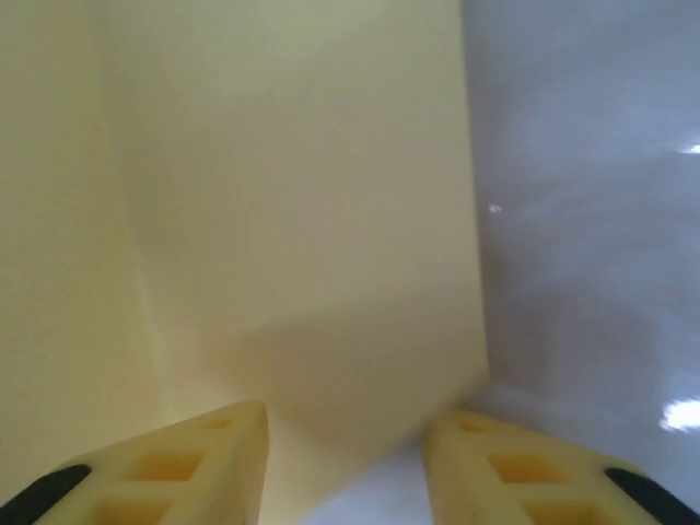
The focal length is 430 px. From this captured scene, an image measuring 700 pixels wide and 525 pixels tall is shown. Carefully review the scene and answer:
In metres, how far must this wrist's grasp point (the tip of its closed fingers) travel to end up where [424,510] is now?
0.029

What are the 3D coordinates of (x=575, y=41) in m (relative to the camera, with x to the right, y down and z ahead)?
(0.037, -0.036, 0.067)

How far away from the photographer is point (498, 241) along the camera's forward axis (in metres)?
0.079

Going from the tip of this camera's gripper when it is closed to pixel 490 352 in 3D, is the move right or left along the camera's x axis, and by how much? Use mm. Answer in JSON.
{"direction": "right", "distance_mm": 28}

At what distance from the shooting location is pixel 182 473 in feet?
0.237

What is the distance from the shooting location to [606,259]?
0.072 metres

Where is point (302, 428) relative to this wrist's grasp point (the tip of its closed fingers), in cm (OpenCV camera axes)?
(-1.0, 0.4, 0.7)

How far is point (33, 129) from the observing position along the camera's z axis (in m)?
0.093

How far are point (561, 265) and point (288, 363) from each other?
0.197ft

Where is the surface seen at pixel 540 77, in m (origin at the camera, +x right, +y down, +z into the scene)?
(0.033, -0.031, 0.070)

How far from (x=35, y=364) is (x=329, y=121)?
8.1 centimetres

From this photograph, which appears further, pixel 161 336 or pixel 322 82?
pixel 161 336

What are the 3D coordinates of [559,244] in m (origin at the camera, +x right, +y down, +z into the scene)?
(0.038, -0.004, 0.075)

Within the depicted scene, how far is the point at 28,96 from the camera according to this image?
93mm

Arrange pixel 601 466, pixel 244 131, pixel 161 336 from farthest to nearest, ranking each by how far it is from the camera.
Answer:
pixel 161 336 > pixel 244 131 > pixel 601 466

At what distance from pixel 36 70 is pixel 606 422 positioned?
138 millimetres

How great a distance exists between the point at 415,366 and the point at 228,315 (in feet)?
0.148

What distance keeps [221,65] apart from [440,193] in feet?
0.171

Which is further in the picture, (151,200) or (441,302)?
(151,200)

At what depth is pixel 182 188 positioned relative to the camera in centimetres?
9.9

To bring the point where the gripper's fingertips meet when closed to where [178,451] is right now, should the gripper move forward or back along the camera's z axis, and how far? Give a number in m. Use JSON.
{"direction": "back", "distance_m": 0.022}

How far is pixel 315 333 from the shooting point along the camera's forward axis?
9.4 cm

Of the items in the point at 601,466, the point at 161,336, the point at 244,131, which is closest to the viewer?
the point at 601,466

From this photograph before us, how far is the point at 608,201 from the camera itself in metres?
0.070

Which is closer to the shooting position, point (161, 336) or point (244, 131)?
point (244, 131)

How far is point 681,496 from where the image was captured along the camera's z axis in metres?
0.076

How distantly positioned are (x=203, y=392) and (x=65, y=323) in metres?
0.036
